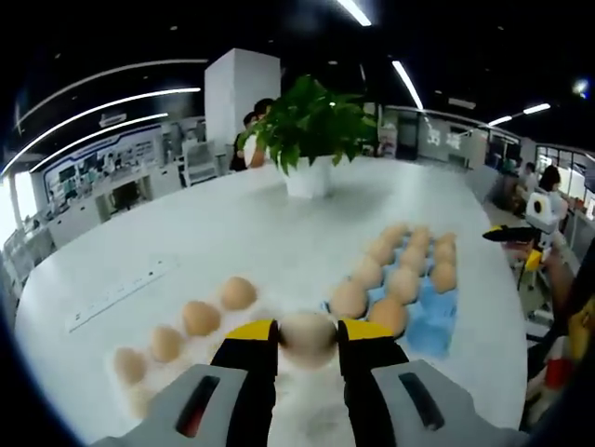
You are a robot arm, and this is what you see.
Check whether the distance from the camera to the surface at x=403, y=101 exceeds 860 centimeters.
Nope
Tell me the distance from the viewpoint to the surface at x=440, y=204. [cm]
The depth is 54.7 centimeters.
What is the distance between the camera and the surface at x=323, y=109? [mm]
It's about 429 millimeters away.
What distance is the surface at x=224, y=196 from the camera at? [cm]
It's roughly 63.1 centimeters from the lens.
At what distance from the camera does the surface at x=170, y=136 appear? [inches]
Maybe 160.5 inches.
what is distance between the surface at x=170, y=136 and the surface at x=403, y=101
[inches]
Roughly 259.2 inches.
